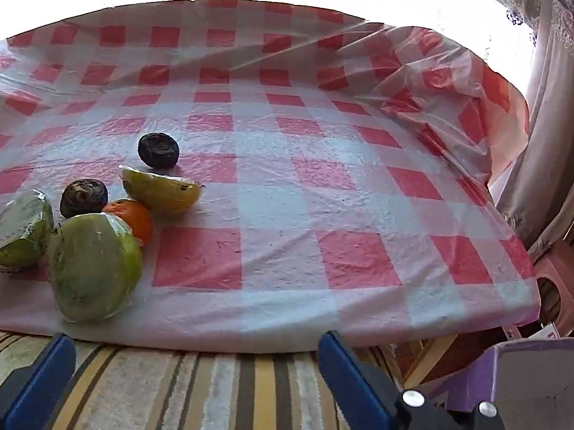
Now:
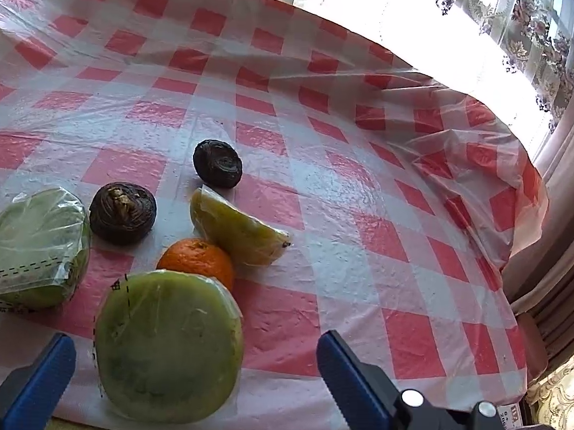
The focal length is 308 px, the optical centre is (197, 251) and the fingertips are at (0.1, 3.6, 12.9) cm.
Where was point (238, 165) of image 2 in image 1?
[174, 147]
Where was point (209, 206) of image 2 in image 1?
[125, 175]
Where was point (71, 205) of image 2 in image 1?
[37, 197]
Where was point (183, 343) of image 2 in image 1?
[93, 257]
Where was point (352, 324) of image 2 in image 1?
[277, 246]
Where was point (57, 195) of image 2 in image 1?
[31, 193]
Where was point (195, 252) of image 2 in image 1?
[114, 206]
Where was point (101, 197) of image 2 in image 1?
[66, 191]
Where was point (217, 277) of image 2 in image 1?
[123, 217]
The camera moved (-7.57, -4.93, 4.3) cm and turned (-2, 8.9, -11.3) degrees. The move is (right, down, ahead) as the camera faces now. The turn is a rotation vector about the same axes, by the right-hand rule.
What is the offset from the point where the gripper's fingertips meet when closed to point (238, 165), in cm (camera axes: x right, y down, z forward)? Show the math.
In image 1: (174, 147)
Lens distortion: small
Without the rotation = (174, 147) rotated by (2, -8.9, 11.3) degrees = (147, 125)
Disparity in x = 147 − 238 = -91 px
Pixels from centre = 147 − 197 = -50 px
Depth = (focal length × move right − pixels from centre × move ahead) / disparity = (308 × (-7.57) − (-50) × 4.3) / (-91) = (-2331.56 − (-215)) / (-91) = -2116.56 / (-91) = 23.3 cm
Right of the camera ≈ 3.2 cm
Down from the camera ≈ -6.7 cm
From the fingertips = (right, down, depth) − fingertips = (3.2, -6.7, 23.3) − (0.1, 3.6, 12.9) = (3.1, -10.3, 10.4) cm
If I closed now, would that point be between the fingertips? no
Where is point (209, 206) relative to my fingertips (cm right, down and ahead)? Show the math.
In image 1: (125, 175)
Lens distortion: small
Without the rotation = (125, 175) rotated by (2, -8.9, 11.3) degrees = (90, 141)
Disparity in x = 90 − 209 = -119 px
Pixels from centre = 90 − 197 = -107 px
Depth = (focal length × move right − pixels from centre × move ahead) / disparity = (308 × (-7.57) − (-107) × 4.3) / (-119) = (-2331.56 − (-460.1)) / (-119) = -1871.46 / (-119) = 15.7 cm
Right of the camera = (x − centre x) × depth / focal length = (209 − 197) × 15.7 / 308 = 0.6 cm
Down from the camera = (y − centre y) × depth / focal length = (206 − 251) × 15.7 / 308 = -2.3 cm
From the fingertips = (right, down, depth) − fingertips = (0.6, -2.3, 15.7) − (0.1, 3.6, 12.9) = (0.5, -5.9, 2.8) cm
If I closed now, would that point be between the fingertips? no
